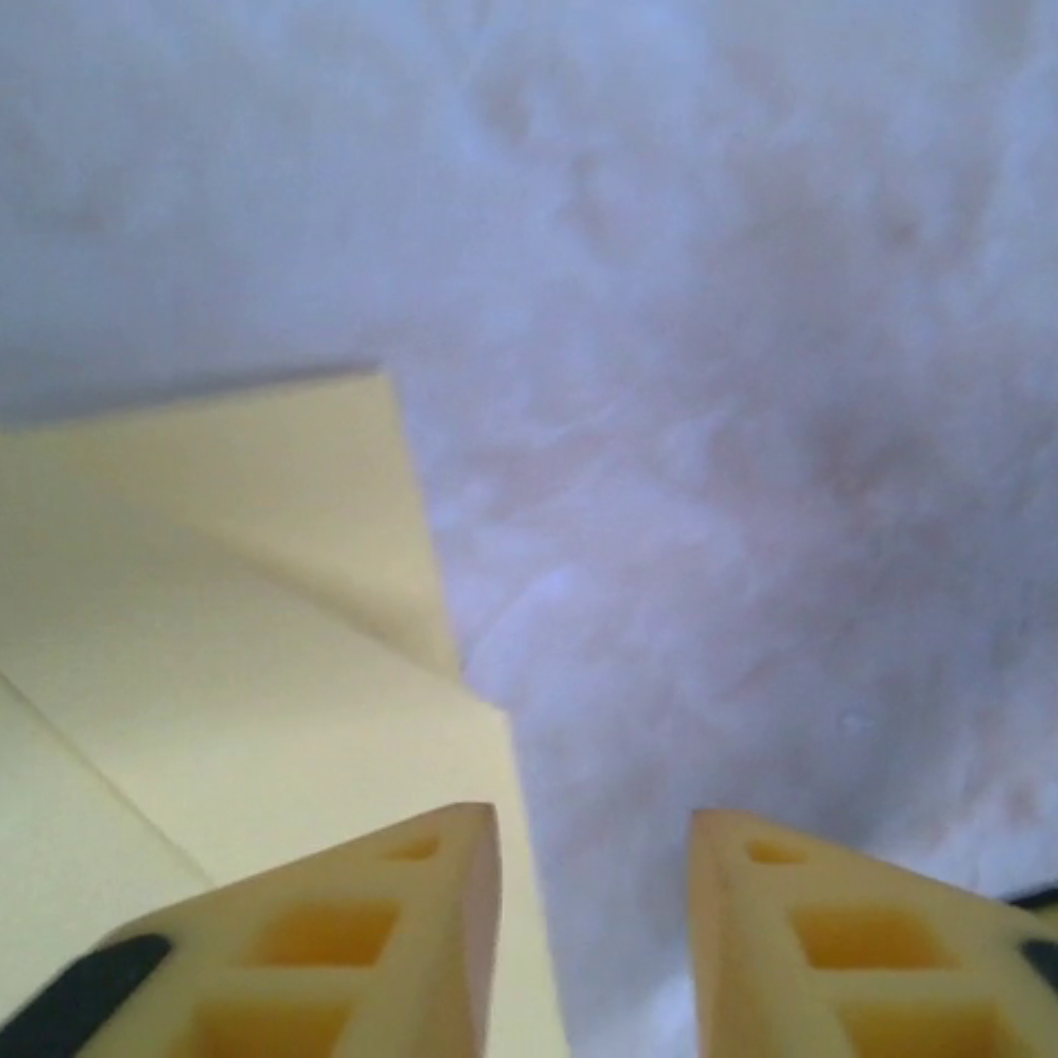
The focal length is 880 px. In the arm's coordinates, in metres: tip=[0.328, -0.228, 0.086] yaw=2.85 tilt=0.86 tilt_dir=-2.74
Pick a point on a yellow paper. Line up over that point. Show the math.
Yellow paper: pixel (292, 474)
Going straight down, the gripper lands at: (301, 746)
Offset right in the image ~ -0.003 m
Offset up in the image ~ 0.046 m
Image right, in the arm's axes = (cos(yaw), sin(yaw)) = (cos(2.85), sin(2.85)) = (-0.958, 0.287)
Image up, in the arm's axes = (-sin(yaw), cos(yaw)) = (-0.287, -0.958)
Move = offset right * image right + offset up * image up = -0.003 * (-0.958, 0.287) + 0.046 * (-0.287, -0.958) = (-0.010, -0.045) m
New position = tip + move = (0.328, -0.228) + (-0.010, -0.045) = (0.318, -0.273) m
Distance to move = sqrt((-0.010)**2 + (-0.045)**2) = 0.046 m
Already lined up (within 0.02 m)? 0.046 >= 0.02, so no
